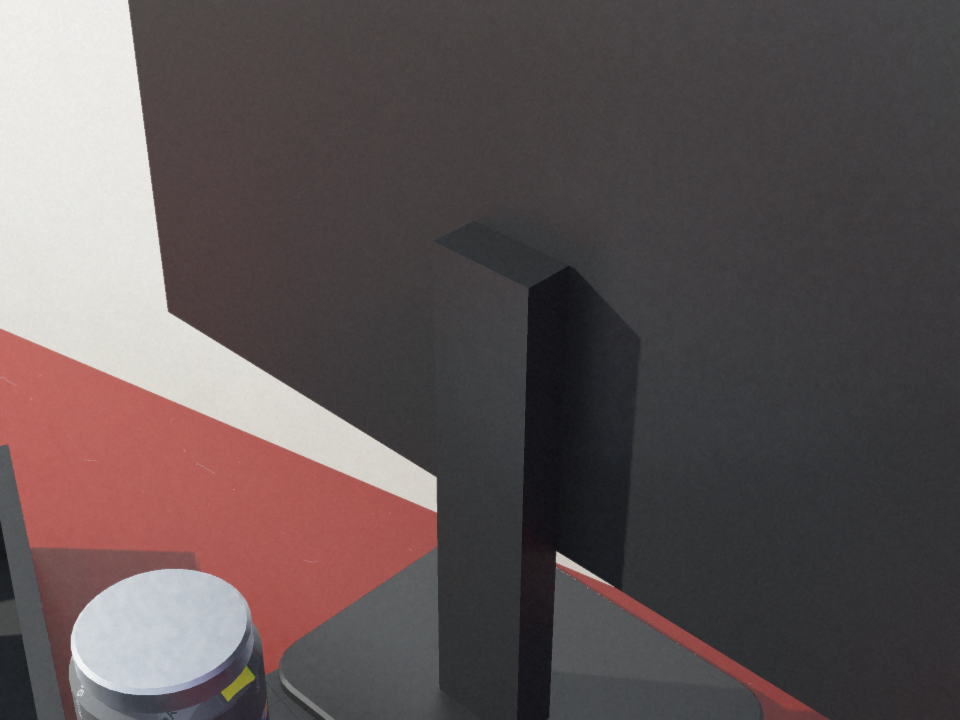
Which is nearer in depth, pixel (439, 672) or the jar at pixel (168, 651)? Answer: the jar at pixel (168, 651)
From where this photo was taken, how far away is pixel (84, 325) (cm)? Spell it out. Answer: one hundred thirty-seven centimetres
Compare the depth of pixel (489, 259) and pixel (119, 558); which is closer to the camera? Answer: pixel (489, 259)
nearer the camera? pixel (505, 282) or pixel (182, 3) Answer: pixel (505, 282)
